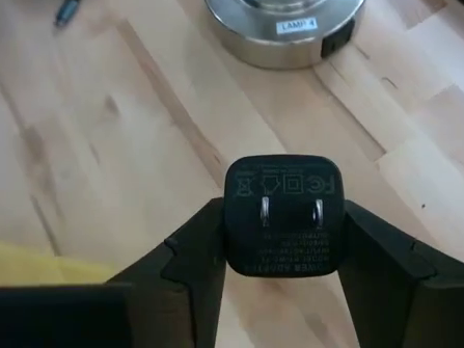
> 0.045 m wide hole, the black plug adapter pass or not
Yes.
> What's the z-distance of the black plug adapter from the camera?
0.088 m.
